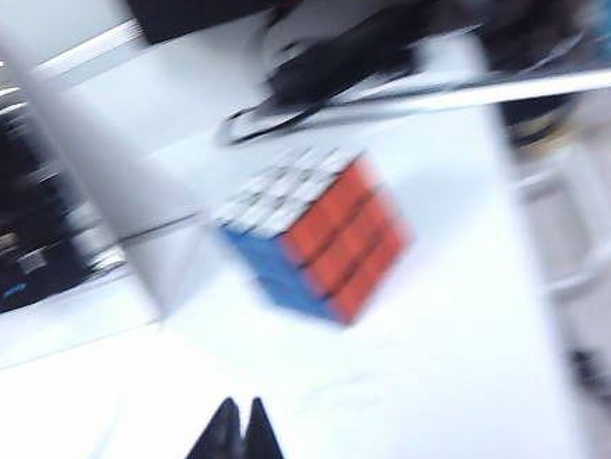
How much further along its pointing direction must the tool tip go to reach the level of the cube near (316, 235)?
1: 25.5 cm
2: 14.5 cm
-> 2: 14.5 cm
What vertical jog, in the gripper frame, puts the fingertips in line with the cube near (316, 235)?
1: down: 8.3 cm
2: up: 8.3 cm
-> 1: down: 8.3 cm
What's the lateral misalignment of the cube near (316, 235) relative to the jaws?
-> Right: 1.2 cm.
